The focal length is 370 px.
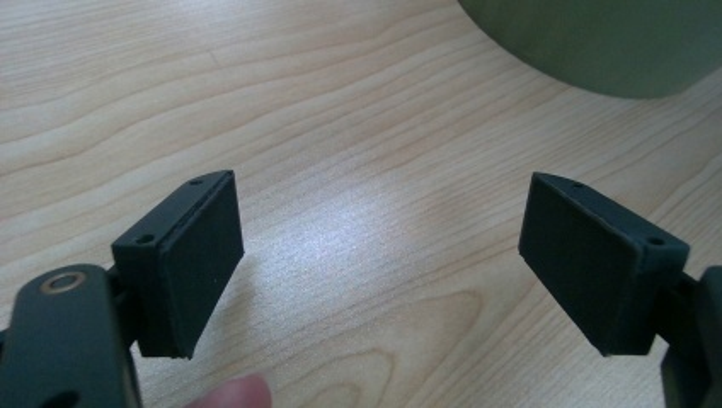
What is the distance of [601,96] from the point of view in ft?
0.605

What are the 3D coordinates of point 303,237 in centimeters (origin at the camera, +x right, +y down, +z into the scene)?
(-1.9, 1.1, 12.6)

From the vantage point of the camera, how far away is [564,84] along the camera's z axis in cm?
18.4

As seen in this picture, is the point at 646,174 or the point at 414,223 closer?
the point at 414,223

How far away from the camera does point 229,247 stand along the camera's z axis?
9.5 cm

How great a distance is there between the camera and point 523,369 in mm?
117

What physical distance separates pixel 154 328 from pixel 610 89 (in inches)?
8.40

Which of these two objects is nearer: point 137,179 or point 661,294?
point 661,294

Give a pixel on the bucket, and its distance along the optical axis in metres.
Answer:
(598, 41), 0.163 metres

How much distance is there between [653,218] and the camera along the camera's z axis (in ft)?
0.503

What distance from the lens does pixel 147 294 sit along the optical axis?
0.220 ft

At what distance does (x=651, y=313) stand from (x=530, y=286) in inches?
2.45

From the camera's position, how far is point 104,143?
13.0 centimetres

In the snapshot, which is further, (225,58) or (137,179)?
(225,58)

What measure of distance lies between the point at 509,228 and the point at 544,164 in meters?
0.039

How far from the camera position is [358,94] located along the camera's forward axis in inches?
6.26

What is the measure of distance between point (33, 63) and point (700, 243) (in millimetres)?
275

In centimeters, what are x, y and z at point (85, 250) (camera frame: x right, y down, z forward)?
(-8.5, 1.4, 11.3)
